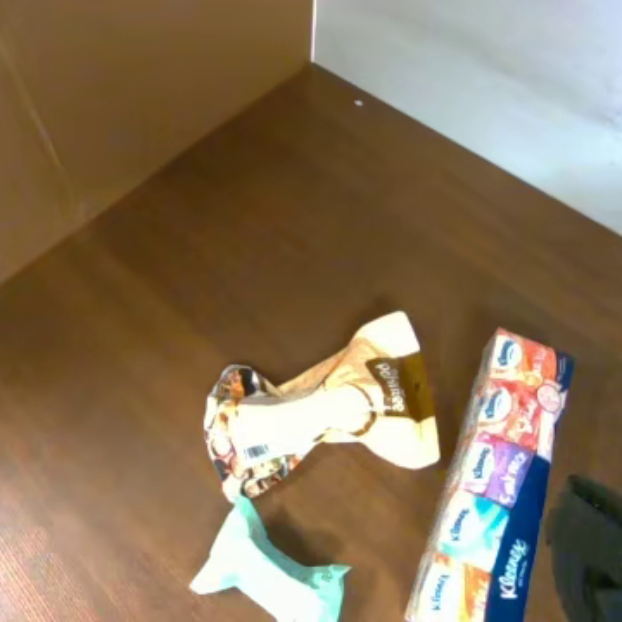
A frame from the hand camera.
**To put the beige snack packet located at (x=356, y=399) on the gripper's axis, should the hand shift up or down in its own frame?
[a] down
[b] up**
[a]

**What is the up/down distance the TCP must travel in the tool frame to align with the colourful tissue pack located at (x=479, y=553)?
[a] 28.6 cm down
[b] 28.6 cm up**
[a]

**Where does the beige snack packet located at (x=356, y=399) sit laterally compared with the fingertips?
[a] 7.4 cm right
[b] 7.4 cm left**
[a]

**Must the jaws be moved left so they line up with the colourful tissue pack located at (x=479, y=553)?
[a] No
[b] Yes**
[a]

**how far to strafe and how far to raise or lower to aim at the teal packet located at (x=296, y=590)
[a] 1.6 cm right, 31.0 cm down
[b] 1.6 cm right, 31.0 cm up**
[a]

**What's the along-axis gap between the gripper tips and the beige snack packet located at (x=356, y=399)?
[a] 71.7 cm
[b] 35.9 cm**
[b]

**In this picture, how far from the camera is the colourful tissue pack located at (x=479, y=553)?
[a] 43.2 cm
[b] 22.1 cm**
[a]

